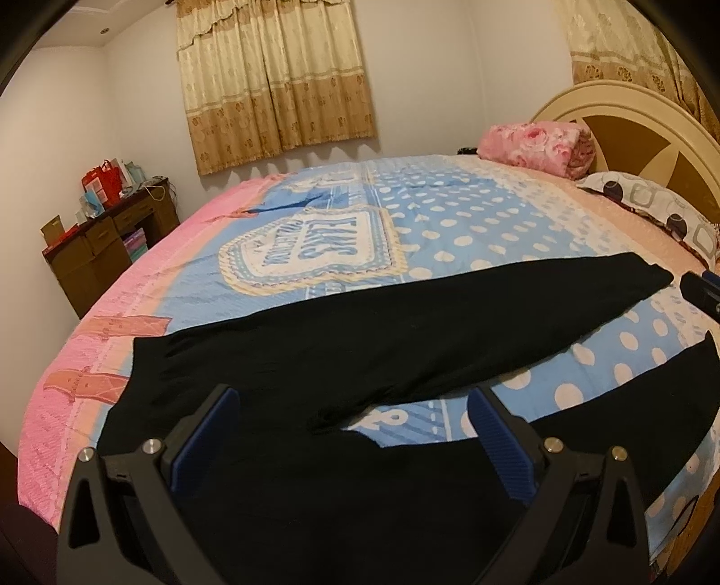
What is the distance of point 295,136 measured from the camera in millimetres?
1773

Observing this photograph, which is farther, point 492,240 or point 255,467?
point 492,240

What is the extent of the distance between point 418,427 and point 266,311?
213mm

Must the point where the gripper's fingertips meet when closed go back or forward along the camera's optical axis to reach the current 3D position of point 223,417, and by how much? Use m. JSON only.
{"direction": "back", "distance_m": 0.038}

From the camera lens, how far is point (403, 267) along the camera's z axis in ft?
1.233

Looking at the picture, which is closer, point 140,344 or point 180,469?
point 180,469

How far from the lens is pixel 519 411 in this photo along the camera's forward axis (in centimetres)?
17.9

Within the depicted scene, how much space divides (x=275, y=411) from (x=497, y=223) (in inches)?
18.95

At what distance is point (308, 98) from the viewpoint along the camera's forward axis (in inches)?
64.03

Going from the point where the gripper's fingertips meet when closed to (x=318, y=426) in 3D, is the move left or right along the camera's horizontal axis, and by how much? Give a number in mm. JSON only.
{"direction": "left", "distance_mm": 24}

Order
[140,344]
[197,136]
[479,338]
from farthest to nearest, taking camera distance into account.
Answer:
[197,136] > [140,344] > [479,338]

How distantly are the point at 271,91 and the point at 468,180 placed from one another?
5.851ft

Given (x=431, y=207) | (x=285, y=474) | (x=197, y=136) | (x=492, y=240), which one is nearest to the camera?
(x=285, y=474)

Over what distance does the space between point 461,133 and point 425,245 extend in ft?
7.038

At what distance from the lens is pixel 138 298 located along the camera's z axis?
1.241 feet

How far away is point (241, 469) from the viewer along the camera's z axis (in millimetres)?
161

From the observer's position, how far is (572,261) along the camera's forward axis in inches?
12.63

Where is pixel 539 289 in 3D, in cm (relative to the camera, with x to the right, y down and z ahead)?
(23.3, -2.2, 28.3)

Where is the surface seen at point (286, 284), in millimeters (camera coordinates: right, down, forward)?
(-91, -32, 378)

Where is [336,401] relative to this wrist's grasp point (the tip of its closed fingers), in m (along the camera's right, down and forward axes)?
(-0.011, 0.039, 0.075)

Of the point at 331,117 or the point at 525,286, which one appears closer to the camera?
the point at 525,286

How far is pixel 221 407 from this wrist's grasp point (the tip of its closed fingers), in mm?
63

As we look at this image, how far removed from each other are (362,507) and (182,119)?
2673 mm

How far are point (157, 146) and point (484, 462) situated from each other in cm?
284.7

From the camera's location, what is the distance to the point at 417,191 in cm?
67.4

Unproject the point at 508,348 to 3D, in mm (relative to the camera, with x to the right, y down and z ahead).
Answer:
(145, 38, 223)

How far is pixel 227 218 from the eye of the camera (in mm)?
676
